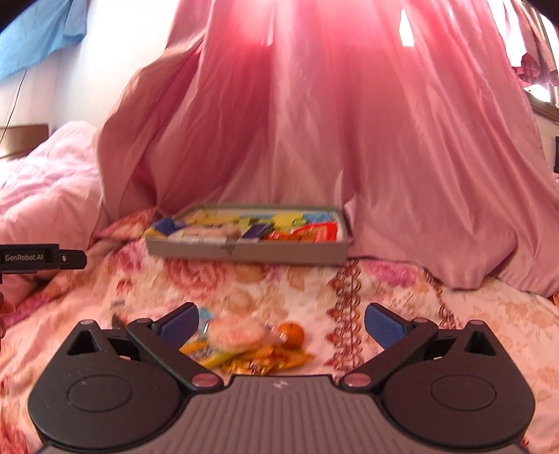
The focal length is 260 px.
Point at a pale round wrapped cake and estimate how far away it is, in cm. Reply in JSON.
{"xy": [238, 334], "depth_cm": 28.9}
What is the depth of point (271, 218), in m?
0.59
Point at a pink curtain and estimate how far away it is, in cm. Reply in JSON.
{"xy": [349, 140], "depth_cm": 55.3}
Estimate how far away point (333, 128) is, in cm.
51.5
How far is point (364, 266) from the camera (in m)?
0.39
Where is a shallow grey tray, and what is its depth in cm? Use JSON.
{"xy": [245, 253], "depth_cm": 38.3}
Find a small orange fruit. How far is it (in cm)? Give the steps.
Pixel: (292, 334)
Opposite edges: (291, 322), (291, 349)
Apparent size = 349 - 322 = 27 px
Actual size ≈ 3.4 cm
Distance from the camera = focal length × actual size / apparent size = 260 × 3.4 / 27 = 32.7 cm
